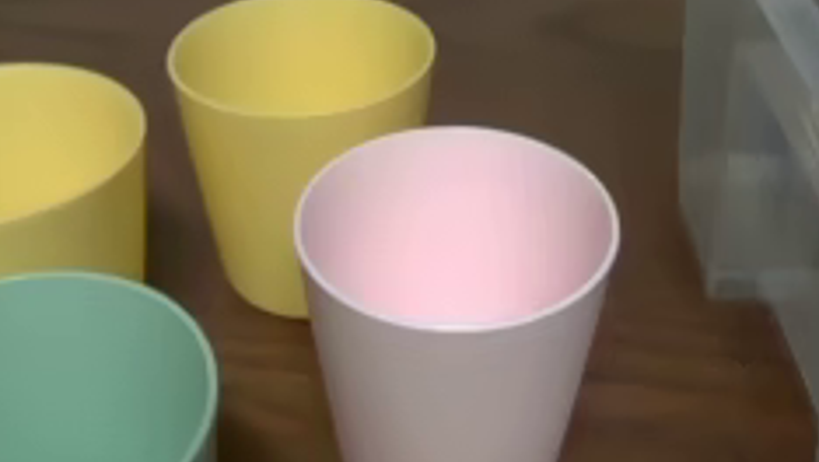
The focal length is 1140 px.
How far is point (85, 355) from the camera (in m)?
0.250
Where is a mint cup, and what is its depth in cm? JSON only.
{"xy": [43, 379], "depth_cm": 25.2}
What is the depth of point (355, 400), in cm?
26.1
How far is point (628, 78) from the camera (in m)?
0.488
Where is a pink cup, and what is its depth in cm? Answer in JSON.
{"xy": [456, 215], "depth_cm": 30.4}
